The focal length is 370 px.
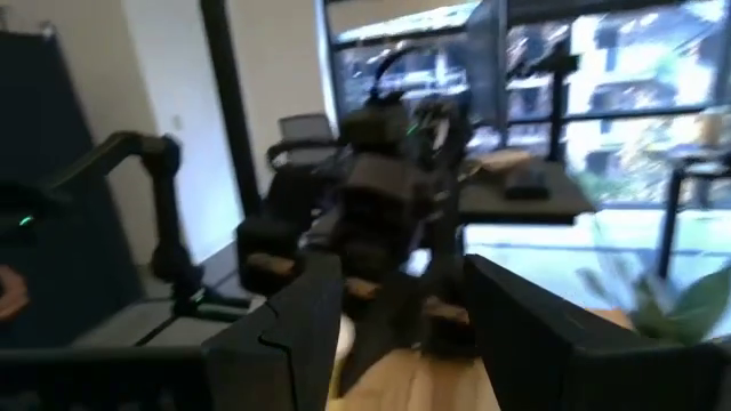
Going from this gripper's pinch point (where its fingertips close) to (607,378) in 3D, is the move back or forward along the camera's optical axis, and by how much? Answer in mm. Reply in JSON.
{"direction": "back", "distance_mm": 58}

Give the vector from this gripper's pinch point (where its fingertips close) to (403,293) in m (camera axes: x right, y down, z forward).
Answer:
(0.009, 0.035, 0.116)

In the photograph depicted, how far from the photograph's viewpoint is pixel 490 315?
8.7 centimetres

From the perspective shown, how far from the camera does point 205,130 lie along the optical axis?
2.92 m

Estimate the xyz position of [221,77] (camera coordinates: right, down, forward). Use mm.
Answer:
(-251, -215, 610)

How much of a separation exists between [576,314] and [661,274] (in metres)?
2.84

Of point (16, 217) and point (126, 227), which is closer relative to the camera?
point (16, 217)

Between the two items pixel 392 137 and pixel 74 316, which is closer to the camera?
pixel 392 137

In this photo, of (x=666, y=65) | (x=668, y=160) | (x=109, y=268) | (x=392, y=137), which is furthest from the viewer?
(x=666, y=65)

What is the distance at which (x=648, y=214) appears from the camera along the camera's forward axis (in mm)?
3082

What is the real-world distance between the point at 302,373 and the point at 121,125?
297.2cm

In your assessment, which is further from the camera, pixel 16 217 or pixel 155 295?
pixel 155 295

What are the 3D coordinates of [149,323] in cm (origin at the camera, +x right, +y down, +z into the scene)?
(-140.7, 73.8, 231.1)

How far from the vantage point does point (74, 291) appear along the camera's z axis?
7.148 ft

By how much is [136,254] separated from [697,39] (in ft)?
14.70

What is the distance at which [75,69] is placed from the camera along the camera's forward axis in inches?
91.32

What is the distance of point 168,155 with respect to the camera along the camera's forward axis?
77.3 centimetres

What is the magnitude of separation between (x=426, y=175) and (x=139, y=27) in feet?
9.36

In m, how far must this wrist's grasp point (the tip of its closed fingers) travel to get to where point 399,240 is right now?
0.14

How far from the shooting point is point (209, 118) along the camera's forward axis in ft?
9.67

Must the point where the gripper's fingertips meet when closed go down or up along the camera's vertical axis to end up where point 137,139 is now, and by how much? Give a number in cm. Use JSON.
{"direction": "up", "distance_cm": 14.9}

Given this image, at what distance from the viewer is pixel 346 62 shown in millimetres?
3433

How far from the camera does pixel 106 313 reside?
7.756ft

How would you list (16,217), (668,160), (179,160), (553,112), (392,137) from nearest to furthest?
(392,137)
(16,217)
(179,160)
(553,112)
(668,160)

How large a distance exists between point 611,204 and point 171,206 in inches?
143.33

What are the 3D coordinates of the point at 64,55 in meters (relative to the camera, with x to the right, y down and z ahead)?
(-1.924, -0.945, 2.286)

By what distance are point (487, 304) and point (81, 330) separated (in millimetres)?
2873
